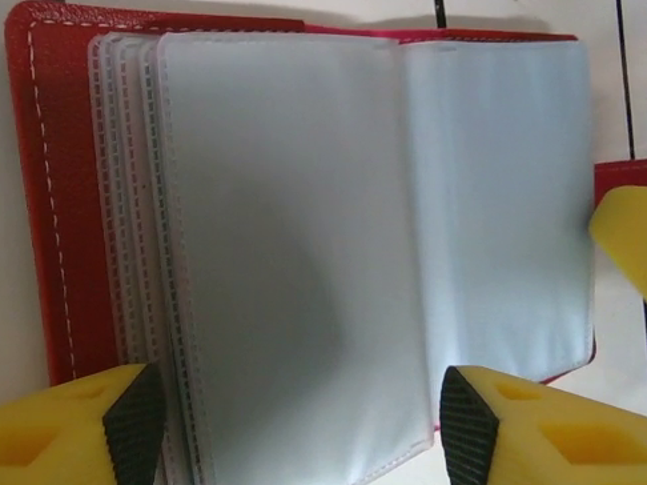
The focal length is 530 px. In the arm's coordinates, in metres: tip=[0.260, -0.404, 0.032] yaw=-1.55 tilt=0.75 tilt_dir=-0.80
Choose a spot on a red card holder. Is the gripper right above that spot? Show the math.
Red card holder: pixel (49, 35)
Spot straight below the gripper: (275, 376)
Gap right in the picture ≈ -0.040 m
Gap up in the picture ≈ 0.060 m
Picture right, in the arm's axes = (cos(yaw), sin(yaw)) = (cos(-1.55), sin(-1.55)) = (0.021, -1.000)
Picture up, in the arm's axes = (-sin(yaw), cos(yaw)) = (1.000, 0.021)
Move = gap right × picture right + gap up × picture up = -0.040 × (0.021, -1.000) + 0.060 × (1.000, 0.021) = (0.059, 0.041) m
Goal = tip + move = (0.260, -0.404) + (0.059, 0.041) = (0.319, -0.363) m
Length of the move = √(0.059² + 0.041²) = 0.072 m
Lined up (within 0.02 m)? 0.072 ≥ 0.02, so no
